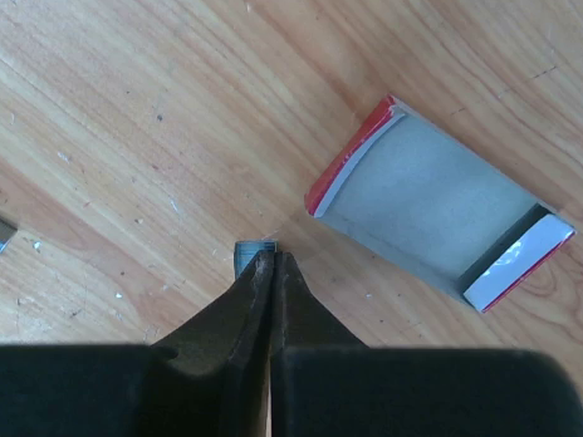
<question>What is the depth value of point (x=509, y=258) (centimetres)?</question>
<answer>14.5</answer>
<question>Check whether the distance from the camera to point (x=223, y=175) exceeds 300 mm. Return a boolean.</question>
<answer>false</answer>
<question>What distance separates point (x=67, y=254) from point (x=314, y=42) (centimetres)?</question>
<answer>9.9</answer>
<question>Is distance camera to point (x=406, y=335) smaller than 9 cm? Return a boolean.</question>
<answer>false</answer>
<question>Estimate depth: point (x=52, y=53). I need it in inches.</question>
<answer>4.7</answer>
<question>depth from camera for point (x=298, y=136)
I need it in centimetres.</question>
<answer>13.2</answer>
